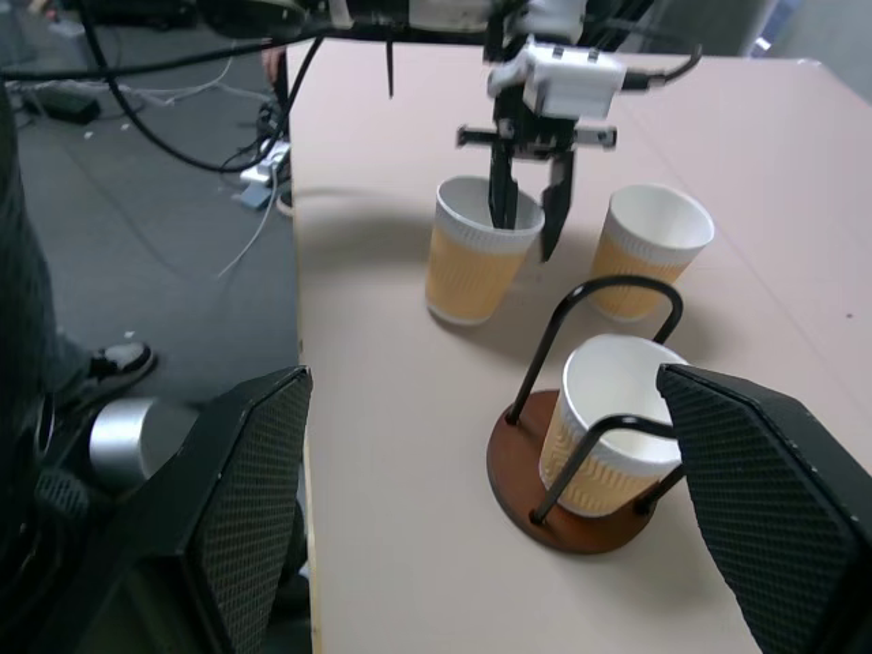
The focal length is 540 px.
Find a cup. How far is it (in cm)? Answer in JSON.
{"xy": [477, 258], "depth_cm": 34.2}
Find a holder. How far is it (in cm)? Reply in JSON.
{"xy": [527, 503], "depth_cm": 30.5}
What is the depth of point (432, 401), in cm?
35.3
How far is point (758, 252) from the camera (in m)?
0.487
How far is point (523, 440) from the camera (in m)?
0.330
